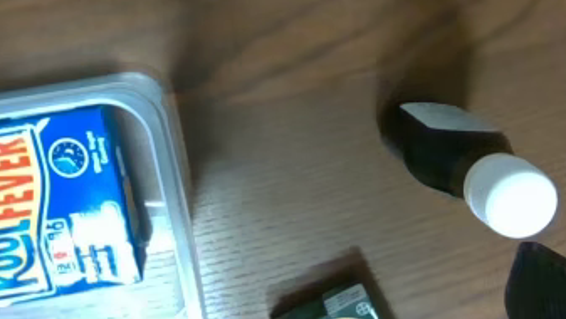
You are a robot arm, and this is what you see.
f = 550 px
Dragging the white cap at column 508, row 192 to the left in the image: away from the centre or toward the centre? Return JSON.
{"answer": "toward the centre"}
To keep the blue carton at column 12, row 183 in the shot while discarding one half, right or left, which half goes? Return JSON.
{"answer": "right"}
